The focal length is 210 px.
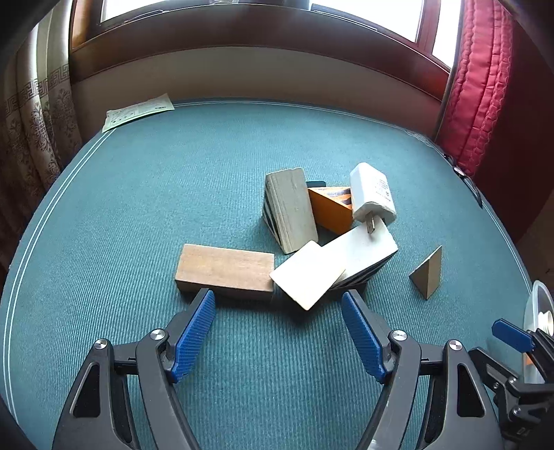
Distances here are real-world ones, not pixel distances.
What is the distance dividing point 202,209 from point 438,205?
0.292 metres

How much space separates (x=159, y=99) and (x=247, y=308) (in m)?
0.449

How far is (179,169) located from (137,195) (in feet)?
0.174

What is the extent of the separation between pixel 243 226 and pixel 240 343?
0.289 ft

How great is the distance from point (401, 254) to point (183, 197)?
0.661 feet

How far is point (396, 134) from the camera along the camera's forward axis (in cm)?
38.5

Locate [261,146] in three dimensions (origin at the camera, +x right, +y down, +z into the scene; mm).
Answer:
(-19, -97, 251)

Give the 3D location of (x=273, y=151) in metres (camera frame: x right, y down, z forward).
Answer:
(-0.005, -0.088, 0.246)

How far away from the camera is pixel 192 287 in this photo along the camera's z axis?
11.7cm

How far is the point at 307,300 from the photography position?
0.110 meters

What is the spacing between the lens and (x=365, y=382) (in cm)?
9.5

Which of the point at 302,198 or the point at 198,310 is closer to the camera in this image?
the point at 198,310

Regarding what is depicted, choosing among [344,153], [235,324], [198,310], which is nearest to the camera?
[198,310]

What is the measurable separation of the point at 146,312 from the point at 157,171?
0.151 metres

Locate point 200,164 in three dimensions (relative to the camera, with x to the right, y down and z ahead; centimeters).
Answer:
(-8.2, -6.6, 21.3)

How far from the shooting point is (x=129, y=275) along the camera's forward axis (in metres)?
0.121

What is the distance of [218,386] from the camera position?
8.8cm

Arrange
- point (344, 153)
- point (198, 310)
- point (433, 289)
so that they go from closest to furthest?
1. point (198, 310)
2. point (433, 289)
3. point (344, 153)

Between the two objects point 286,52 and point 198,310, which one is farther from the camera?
point 286,52

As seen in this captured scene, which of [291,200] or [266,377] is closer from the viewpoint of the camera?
[266,377]

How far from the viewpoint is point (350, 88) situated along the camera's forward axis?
1.386ft

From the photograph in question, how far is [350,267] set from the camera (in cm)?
12.7

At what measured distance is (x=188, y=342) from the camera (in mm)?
72
